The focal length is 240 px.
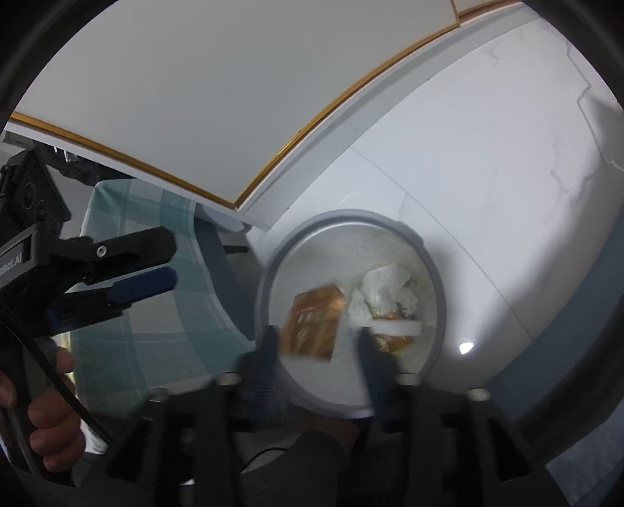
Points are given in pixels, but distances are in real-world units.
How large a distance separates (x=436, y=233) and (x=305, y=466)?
15.93 inches

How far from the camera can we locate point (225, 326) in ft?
1.069

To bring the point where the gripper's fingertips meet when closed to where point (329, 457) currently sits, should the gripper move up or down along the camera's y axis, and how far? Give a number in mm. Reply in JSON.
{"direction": "down", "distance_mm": 191}

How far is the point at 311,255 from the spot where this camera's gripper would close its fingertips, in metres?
0.168

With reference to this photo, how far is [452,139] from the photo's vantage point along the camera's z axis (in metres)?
0.389

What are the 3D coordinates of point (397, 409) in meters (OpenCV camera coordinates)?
(0.028, 0.049, 0.072)

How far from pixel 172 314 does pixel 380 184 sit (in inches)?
17.33

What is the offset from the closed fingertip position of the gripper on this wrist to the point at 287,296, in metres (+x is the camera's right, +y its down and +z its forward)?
(-0.039, -0.006, 0.165)

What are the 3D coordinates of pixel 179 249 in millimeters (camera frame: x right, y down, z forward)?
(-247, -39, 379)

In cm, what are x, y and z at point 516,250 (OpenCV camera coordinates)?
(33.5, -3.4, 30.6)

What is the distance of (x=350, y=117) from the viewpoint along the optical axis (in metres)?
0.446

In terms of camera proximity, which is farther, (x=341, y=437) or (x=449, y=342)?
(x=449, y=342)

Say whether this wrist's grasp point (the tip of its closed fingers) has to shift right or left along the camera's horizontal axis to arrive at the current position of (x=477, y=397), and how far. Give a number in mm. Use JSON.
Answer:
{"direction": "right", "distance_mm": 58}

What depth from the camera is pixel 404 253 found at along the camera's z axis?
0.213 meters

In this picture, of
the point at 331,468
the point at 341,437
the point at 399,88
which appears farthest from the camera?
the point at 399,88

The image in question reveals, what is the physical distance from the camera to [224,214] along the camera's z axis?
0.535 meters

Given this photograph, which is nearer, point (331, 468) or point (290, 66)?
point (331, 468)

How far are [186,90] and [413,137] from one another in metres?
0.447

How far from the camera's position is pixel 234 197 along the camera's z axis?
47.4 cm

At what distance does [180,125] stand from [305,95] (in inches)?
9.02

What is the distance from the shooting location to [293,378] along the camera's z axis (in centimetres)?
24.7

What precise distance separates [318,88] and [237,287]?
1.361ft

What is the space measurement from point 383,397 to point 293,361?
211mm

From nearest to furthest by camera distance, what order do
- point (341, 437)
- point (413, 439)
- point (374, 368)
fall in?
point (413, 439), point (374, 368), point (341, 437)

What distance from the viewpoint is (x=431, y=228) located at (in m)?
0.398

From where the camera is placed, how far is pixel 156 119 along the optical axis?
25.3 centimetres

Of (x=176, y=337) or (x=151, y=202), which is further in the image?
(x=151, y=202)
